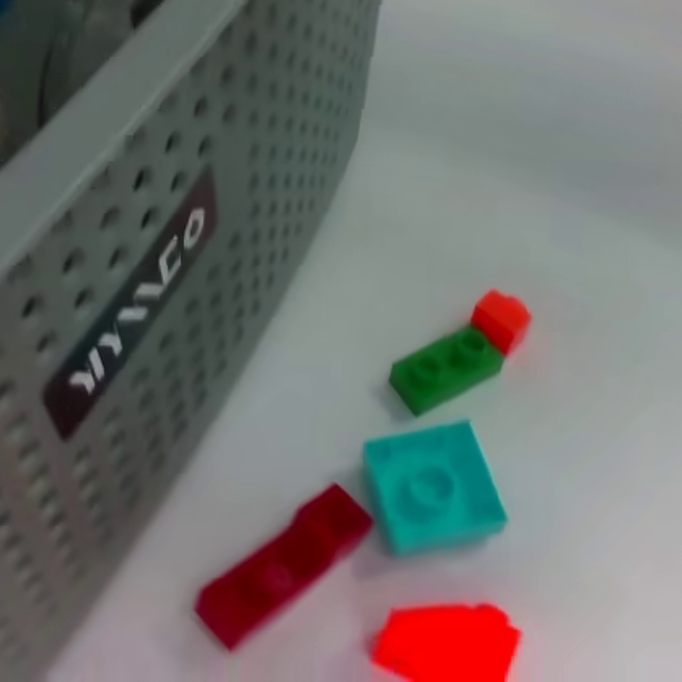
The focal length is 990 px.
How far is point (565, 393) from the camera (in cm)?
30.3
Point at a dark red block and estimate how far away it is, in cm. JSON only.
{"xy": [284, 565], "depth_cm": 25.7}
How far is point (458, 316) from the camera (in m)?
0.32
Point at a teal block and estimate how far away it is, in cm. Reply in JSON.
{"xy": [433, 485], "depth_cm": 27.1}
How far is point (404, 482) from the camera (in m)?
0.27
